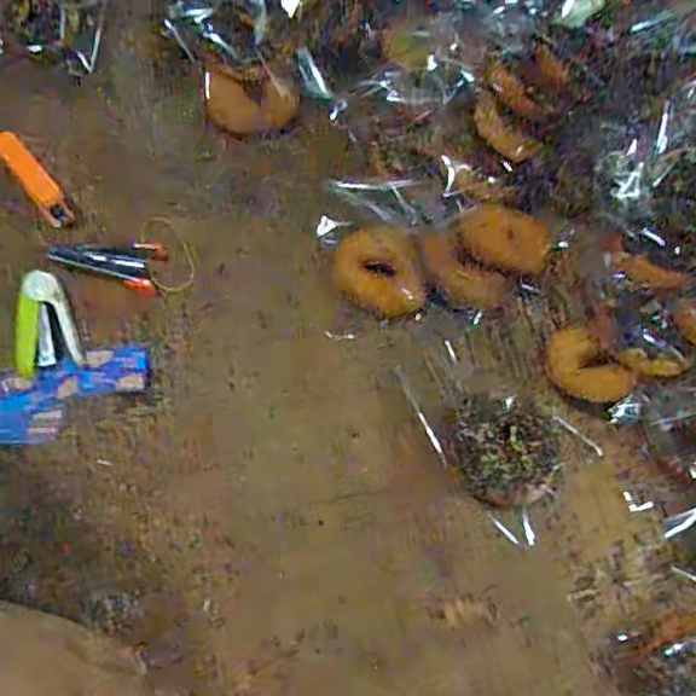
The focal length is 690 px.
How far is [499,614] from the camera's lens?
53.7 centimetres

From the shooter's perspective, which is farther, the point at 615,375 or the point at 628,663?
the point at 615,375

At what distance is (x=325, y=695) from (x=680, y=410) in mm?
359

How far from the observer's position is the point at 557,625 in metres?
0.535

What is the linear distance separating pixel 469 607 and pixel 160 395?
11.90 inches

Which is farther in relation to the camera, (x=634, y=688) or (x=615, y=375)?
(x=615, y=375)

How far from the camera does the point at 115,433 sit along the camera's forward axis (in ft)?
1.856

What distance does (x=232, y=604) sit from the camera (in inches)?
20.53

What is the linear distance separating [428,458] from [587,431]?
0.137m

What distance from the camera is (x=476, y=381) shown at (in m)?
0.594

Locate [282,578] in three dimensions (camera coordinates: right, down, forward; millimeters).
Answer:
(-51, 177, 532)

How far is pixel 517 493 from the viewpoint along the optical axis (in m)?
0.557

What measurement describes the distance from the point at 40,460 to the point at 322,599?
24.6 centimetres

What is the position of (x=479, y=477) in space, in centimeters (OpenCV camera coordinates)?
(10.5, 10.4, 55.2)

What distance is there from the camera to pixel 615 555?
0.555 metres

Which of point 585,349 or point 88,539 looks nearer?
point 88,539

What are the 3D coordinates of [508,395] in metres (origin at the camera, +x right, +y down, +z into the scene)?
(0.136, 0.040, 0.585)

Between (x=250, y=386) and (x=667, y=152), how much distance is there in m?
0.440

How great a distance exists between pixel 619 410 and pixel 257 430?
303mm

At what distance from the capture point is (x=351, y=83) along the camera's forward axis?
62.8 cm

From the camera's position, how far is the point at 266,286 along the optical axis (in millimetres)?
605
